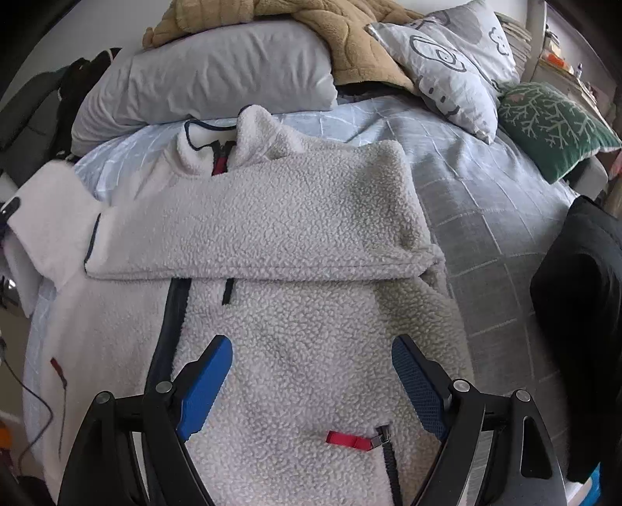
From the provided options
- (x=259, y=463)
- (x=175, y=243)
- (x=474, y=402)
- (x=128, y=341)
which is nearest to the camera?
(x=474, y=402)

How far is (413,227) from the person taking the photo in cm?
22.3

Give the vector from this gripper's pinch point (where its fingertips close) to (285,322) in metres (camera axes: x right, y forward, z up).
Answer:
(-0.023, 0.070, -0.007)

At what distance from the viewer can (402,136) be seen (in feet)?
1.152

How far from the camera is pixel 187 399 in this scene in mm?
66

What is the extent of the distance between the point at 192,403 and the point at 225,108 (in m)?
0.494

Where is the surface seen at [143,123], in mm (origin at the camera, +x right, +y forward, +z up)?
(-407, 388, 359)

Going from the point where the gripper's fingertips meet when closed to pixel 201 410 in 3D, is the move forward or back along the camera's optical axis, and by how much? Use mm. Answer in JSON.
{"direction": "back", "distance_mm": 56}

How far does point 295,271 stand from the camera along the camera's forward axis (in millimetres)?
213

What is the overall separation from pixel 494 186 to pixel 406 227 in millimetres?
187

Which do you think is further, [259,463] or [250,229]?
[250,229]

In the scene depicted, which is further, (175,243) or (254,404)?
(175,243)

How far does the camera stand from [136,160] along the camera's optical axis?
356mm

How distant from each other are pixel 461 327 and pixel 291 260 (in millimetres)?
166

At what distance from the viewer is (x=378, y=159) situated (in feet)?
0.892

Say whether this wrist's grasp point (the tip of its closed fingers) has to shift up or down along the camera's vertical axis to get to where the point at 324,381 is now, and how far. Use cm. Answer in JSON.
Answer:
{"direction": "down", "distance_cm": 5.1}

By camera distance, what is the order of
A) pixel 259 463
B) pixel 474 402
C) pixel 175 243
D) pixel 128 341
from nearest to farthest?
pixel 474 402, pixel 259 463, pixel 128 341, pixel 175 243

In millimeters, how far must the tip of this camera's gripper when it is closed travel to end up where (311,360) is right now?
65

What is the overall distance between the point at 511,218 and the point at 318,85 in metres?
0.370

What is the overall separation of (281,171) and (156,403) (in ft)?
0.925

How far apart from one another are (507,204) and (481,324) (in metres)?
0.176

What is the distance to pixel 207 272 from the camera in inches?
8.72

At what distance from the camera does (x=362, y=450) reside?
145 millimetres

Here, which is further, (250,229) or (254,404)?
(250,229)

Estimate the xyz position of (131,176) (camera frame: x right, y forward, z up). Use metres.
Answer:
(-0.353, 0.346, 0.186)

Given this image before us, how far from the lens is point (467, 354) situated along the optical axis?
163 mm

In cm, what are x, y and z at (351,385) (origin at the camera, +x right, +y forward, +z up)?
(3.2, 17.4, -9.0)
